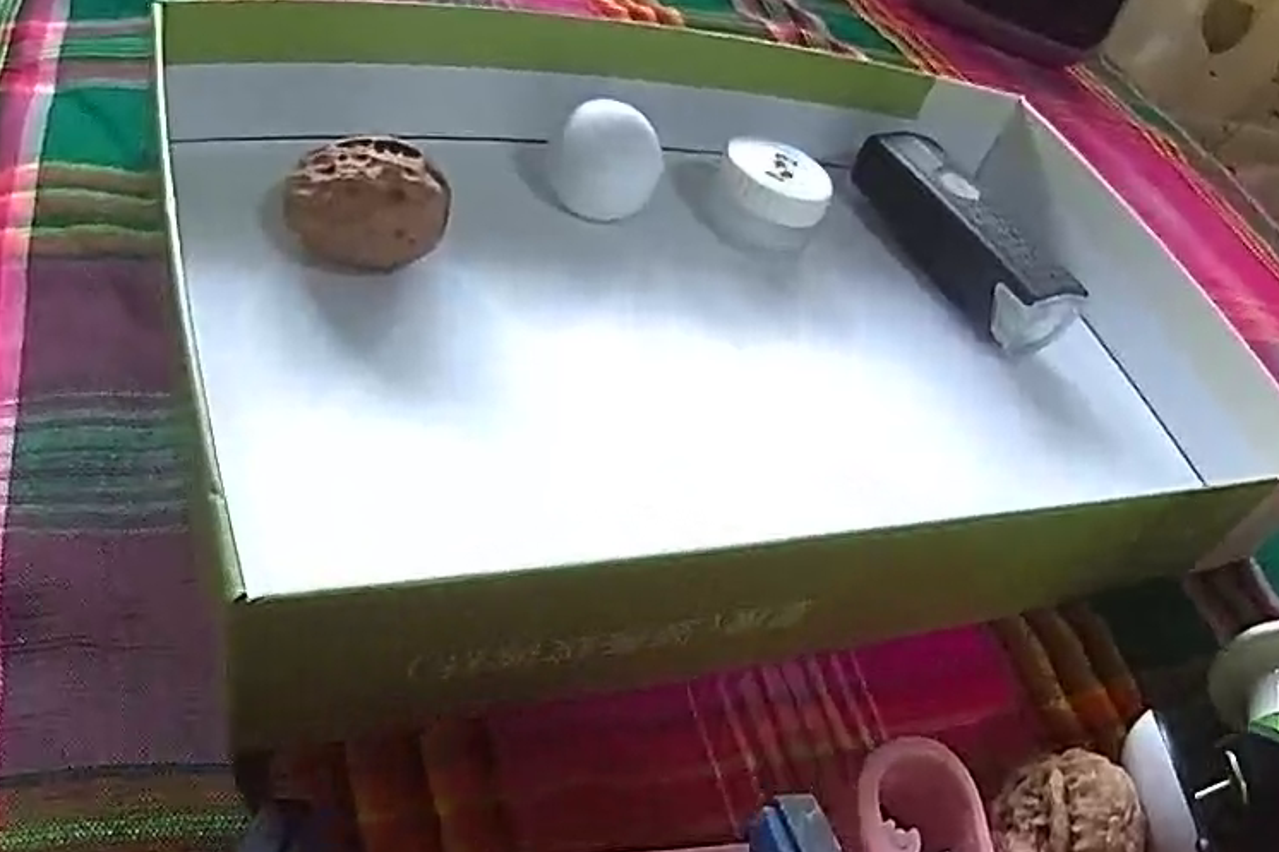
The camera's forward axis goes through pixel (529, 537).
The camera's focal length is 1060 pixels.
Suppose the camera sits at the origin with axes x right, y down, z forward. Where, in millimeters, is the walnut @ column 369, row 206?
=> (-29, -61, 176)
